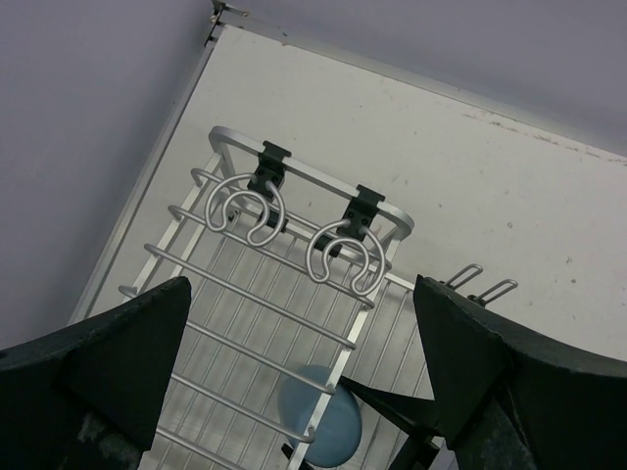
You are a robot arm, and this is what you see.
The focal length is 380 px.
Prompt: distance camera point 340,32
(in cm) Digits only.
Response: 55

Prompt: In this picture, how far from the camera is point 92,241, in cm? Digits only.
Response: 47

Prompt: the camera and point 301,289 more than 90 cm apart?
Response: No.

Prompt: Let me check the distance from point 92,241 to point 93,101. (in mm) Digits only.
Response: 169

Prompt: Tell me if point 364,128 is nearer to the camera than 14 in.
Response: No.

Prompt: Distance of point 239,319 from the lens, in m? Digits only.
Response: 0.46

